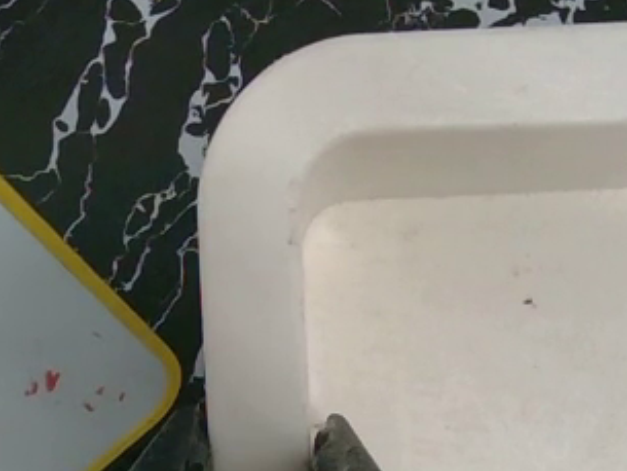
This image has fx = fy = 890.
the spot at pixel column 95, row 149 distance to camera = 41.1 cm
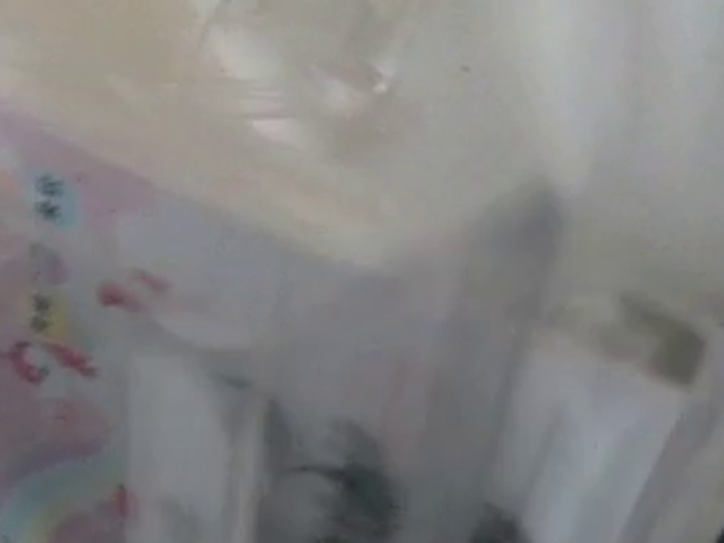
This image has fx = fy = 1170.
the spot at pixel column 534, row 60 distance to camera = 22.2 cm
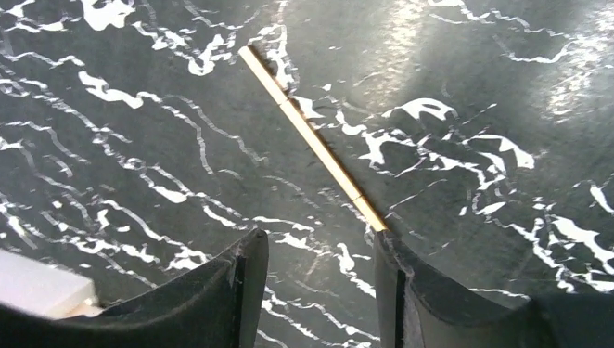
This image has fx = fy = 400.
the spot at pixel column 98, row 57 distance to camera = 29.2 cm
